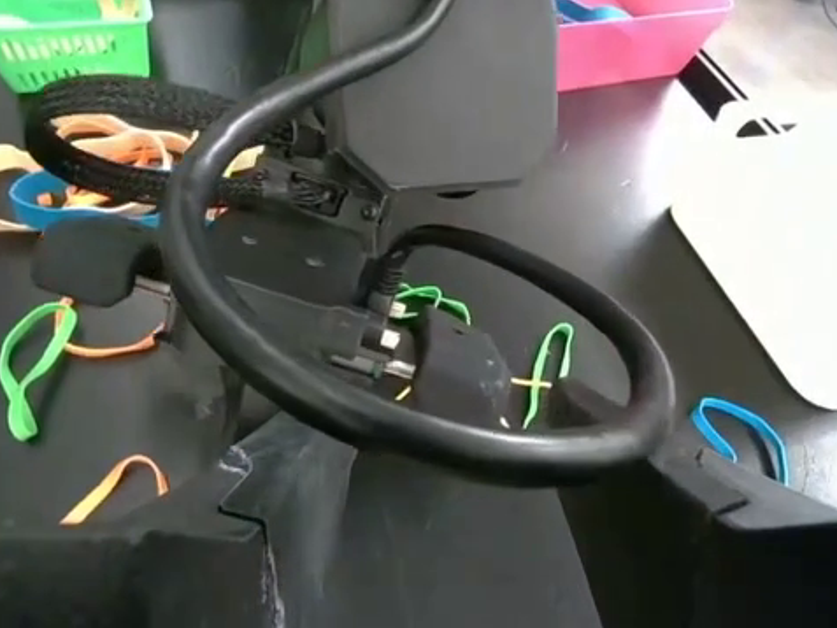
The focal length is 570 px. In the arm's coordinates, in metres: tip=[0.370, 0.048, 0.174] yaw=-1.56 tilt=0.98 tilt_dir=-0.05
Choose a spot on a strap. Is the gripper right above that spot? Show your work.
Strap: at (20, 416)
Going straight down, the gripper lands at: (390, 582)
Offset right in the image ≈ -0.175 m
Offset up in the image ≈ 0.063 m
Image right, in the arm's axes = (cos(yaw), sin(yaw)) = (cos(-1.56), sin(-1.56)) = (0.011, -1.000)
Image up, in the arm's axes = (-sin(yaw), cos(yaw)) = (1.000, 0.011)
Move = offset right · image right + offset up · image up = -0.175 · (0.011, -1.000) + 0.063 · (1.000, 0.011) = (0.061, 0.176) m
Target = tip + move = (0.370, 0.048) + (0.061, 0.176) = (0.431, 0.224) m
Distance to move = √(0.061² + 0.176²) = 0.186 m
Lined up (within 0.02 m)? 0.186 ≥ 0.02, so no
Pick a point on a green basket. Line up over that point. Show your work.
Green basket: at (67, 42)
Going straight down, the gripper lands at: (390, 582)
Offset right in the image ≈ -0.224 m
Offset up in the image ≈ 0.306 m
Image right, in the arm's axes = (cos(yaw), sin(yaw)) = (cos(-1.56), sin(-1.56)) = (0.011, -1.000)
Image up, in the arm's axes = (-sin(yaw), cos(yaw)) = (1.000, 0.011)
Move = offset right · image right + offset up · image up = -0.224 · (0.011, -1.000) + 0.306 · (1.000, 0.011) = (0.304, 0.227) m
Target = tip + move = (0.370, 0.048) + (0.304, 0.227) = (0.674, 0.275) m
Distance to move = √(0.304² + 0.227²) = 0.379 m
Lined up before moving (within 0.02 m)? 0.379 ≥ 0.02, so no
